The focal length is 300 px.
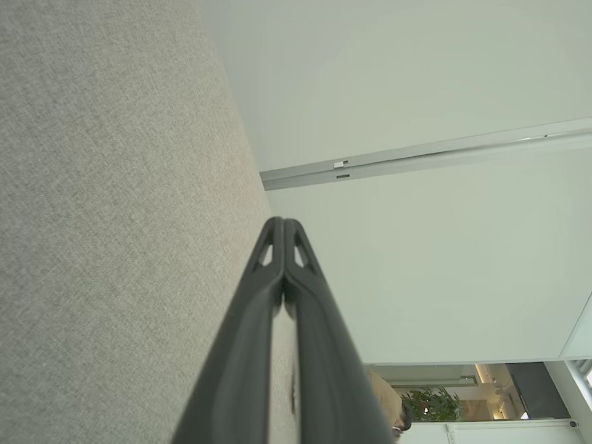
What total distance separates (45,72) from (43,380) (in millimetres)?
136

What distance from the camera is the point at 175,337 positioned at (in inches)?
7.75

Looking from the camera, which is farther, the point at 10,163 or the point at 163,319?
the point at 163,319

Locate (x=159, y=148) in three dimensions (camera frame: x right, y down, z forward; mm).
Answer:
(-94, -50, 199)

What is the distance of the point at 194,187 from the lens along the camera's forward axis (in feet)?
0.780

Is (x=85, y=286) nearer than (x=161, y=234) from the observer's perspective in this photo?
Yes

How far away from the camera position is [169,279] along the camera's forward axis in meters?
0.196

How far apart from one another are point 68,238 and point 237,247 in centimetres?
18.4

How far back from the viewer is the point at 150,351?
17.3cm

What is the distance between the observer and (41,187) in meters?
0.119

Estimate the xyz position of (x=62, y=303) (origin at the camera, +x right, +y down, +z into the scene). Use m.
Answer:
(-0.105, 0.037, 0.126)

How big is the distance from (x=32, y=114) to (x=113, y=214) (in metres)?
0.060

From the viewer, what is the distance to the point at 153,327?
0.179 metres

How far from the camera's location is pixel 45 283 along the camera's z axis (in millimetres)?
120

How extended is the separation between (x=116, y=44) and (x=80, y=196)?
101 millimetres

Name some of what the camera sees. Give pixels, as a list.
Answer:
- plant [433, 403]

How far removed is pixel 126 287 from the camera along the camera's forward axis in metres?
0.161

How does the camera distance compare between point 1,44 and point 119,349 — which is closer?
point 1,44
